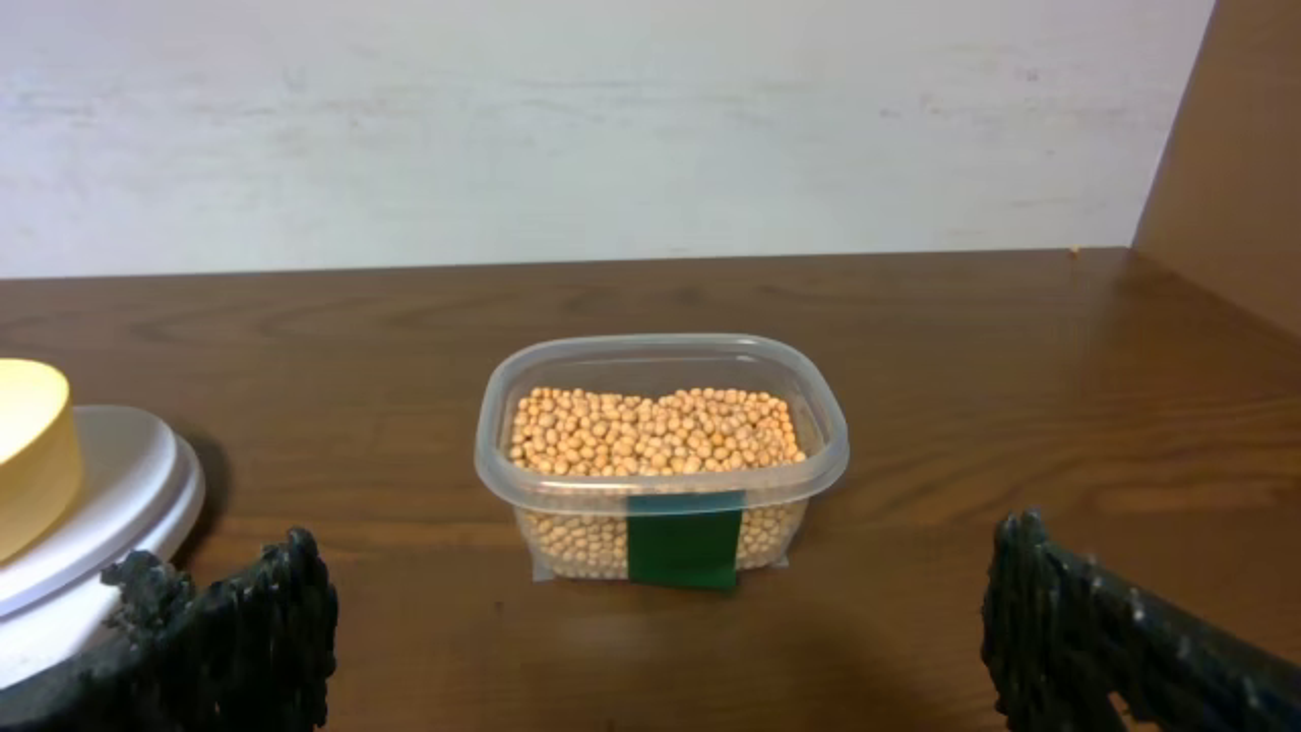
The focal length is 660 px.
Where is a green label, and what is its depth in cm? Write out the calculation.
Pixel: (679, 539)
Endpoints: (629, 540), (736, 540)
Apparent span = 736 - 629 = 107 px
True span ≈ 4.5 cm
Depth = focal length × true span / apparent span = 660 × 4.5 / 107 = 27.8 cm
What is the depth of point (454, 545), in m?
0.322
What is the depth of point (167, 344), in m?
0.494
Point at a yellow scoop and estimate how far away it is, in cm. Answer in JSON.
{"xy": [37, 434], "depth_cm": 25.5}
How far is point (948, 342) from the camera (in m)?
0.484
